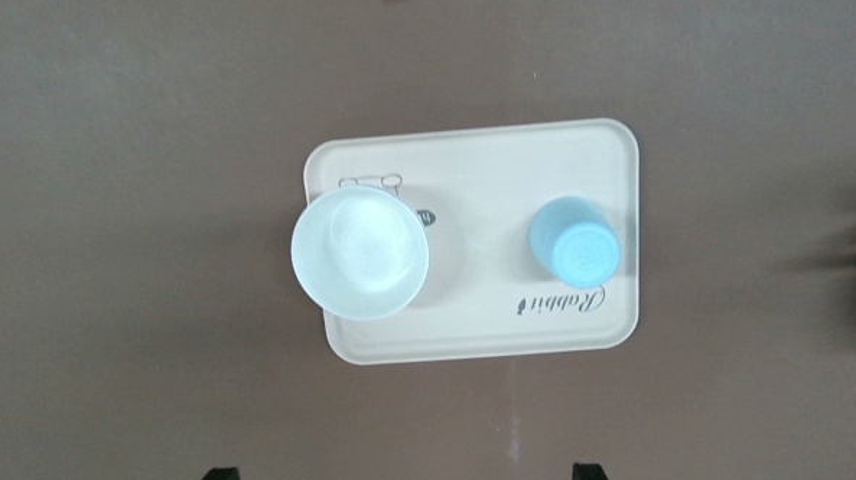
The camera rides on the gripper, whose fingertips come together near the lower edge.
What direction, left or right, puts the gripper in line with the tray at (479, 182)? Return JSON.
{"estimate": "right"}
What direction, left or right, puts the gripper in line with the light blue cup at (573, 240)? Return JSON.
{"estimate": "right"}
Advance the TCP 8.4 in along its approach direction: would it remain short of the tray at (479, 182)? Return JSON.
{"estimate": true}
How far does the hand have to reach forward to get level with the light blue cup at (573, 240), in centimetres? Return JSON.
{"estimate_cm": 28.4}
